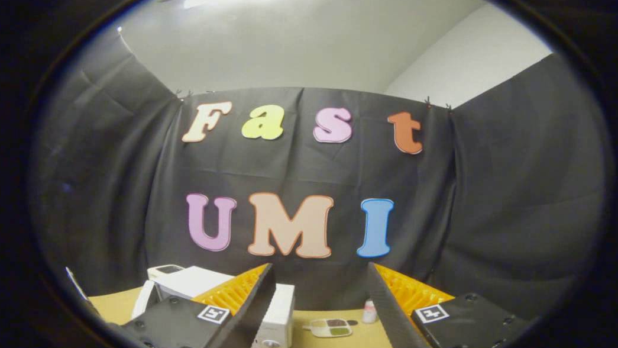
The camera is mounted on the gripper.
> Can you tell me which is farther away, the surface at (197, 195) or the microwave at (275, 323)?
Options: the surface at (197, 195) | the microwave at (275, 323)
the surface at (197, 195)
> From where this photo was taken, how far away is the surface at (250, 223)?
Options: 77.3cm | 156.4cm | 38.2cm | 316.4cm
77.3cm
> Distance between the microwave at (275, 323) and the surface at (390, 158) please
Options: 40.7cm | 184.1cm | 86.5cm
86.5cm
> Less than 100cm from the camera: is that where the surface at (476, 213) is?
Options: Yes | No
Yes
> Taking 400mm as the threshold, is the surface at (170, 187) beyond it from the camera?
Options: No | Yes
Yes
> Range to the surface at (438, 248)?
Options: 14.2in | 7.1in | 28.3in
28.3in
